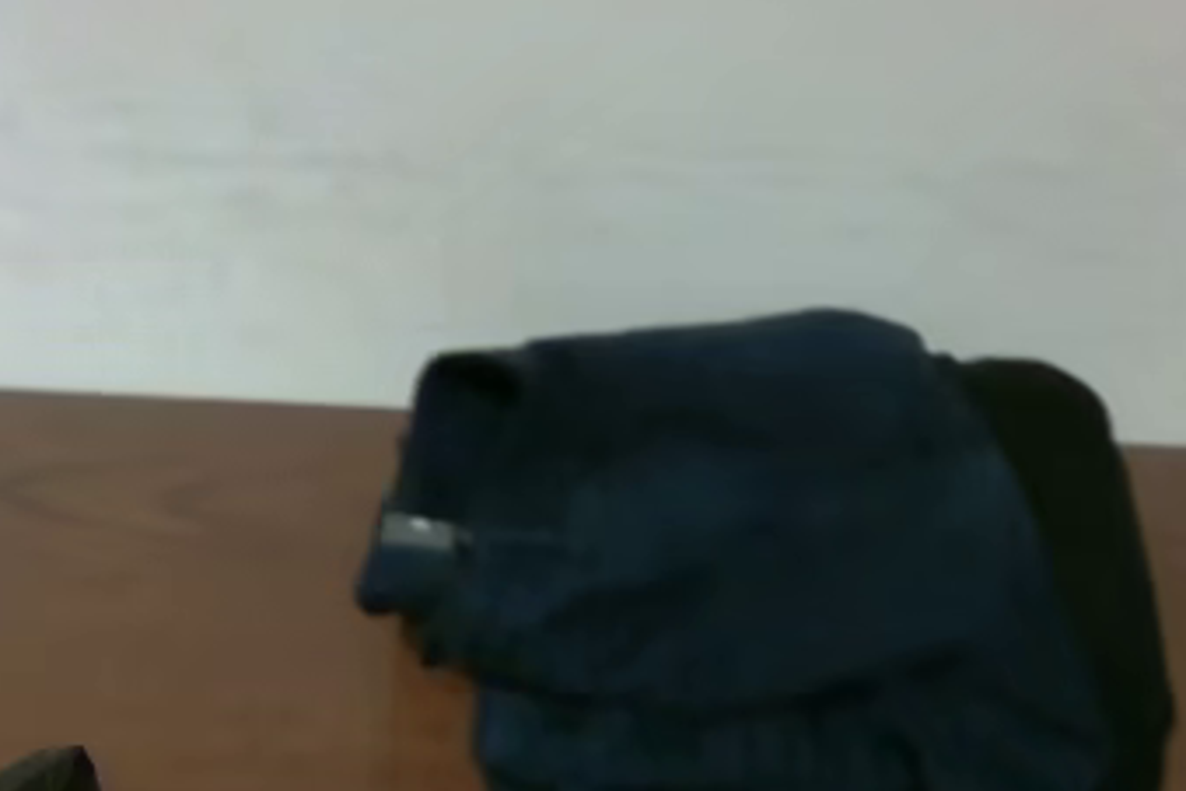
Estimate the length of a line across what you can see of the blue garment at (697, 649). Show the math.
Actual size ≈ 19.6 cm
Edges: (468, 674), (1056, 612)
Apparent size = sqrt((1056 - 468)^2 + (674 - 612)^2) = 591 px
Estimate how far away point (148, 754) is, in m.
0.404
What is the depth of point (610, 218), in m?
0.598
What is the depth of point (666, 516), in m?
0.447
